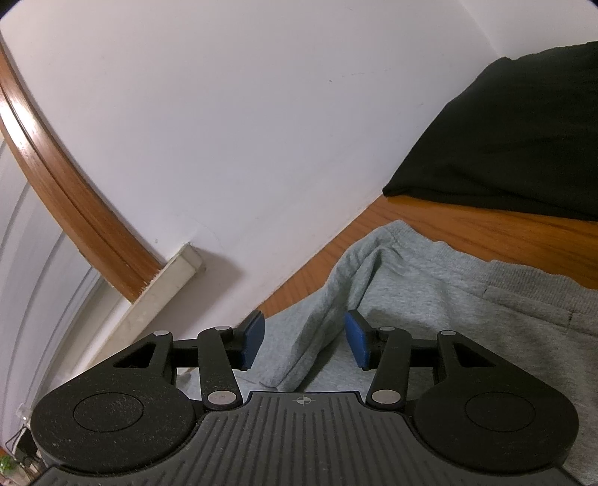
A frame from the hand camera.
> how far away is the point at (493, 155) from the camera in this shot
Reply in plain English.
Approximately 17.3 cm.
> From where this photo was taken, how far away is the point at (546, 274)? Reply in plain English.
It's roughly 9.4 cm from the lens.
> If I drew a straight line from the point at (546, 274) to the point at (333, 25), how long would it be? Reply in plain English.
~33.4 cm
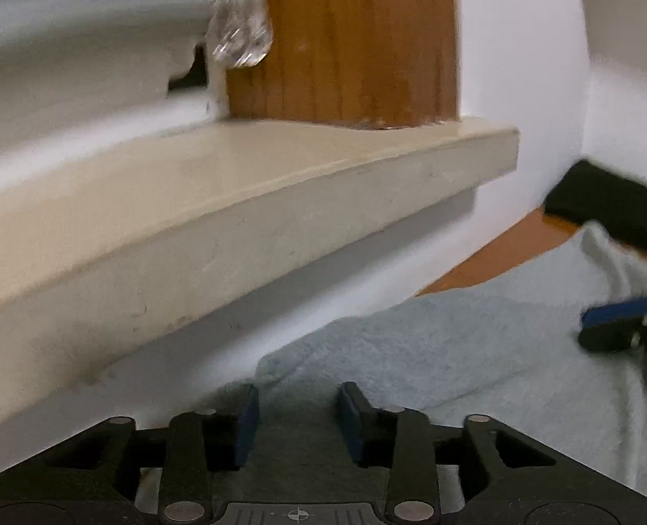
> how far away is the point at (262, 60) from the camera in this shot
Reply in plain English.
Approximately 17.4 cm.
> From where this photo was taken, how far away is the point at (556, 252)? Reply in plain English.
It's roughly 28.2 cm from the lens.
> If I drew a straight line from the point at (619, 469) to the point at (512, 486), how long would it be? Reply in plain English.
~11.2 cm
